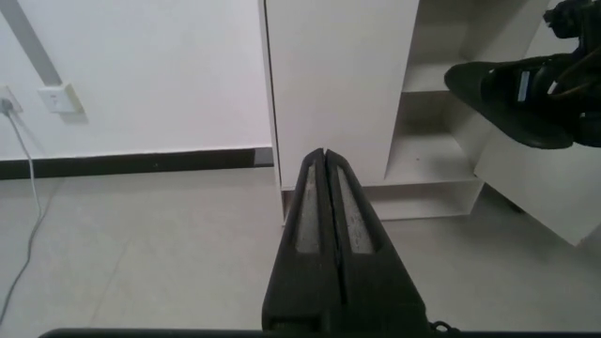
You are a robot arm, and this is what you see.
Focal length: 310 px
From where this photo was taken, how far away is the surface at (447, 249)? 0.658 m
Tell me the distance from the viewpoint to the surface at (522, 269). 0.619 m
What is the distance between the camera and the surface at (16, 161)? 0.789 m
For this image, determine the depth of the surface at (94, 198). 0.766 m
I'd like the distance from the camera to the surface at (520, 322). 0.539 m
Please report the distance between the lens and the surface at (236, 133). 0.786 m
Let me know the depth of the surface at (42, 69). 0.649 m
